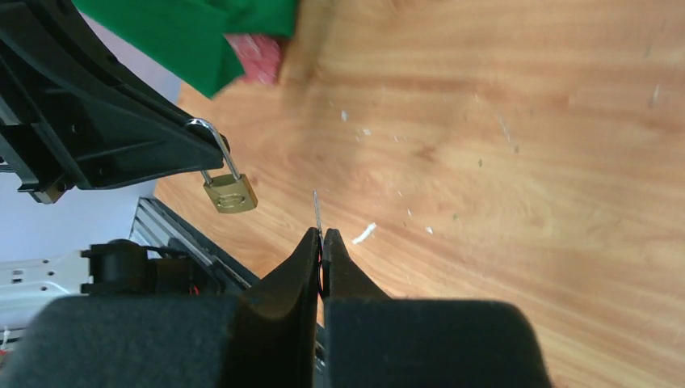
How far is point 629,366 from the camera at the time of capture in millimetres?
206

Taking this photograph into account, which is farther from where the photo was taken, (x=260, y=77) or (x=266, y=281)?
(x=260, y=77)

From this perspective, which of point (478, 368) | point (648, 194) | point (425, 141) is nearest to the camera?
point (478, 368)

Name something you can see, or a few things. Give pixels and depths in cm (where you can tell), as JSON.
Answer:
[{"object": "brass padlock", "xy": [229, 195], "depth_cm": 23.4}, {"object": "key", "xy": [315, 206]}]

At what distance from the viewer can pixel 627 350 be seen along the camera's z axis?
0.683ft

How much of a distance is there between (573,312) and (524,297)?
0.099 ft

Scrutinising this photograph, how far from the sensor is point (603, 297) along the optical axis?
21.9cm

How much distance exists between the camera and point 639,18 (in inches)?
8.98

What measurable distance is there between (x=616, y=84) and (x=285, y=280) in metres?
0.262

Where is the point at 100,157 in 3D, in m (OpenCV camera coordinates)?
(-0.143, -0.021, 0.207)

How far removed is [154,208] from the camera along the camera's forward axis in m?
0.717

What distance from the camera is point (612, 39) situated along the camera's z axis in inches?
9.28

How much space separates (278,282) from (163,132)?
153mm

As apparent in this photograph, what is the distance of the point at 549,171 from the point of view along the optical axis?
0.249m

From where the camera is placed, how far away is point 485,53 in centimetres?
29.4

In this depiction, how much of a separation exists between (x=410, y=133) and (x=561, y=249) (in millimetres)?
159

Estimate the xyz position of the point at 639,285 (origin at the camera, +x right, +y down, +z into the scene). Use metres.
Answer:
(0.182, 0.057, 0.209)
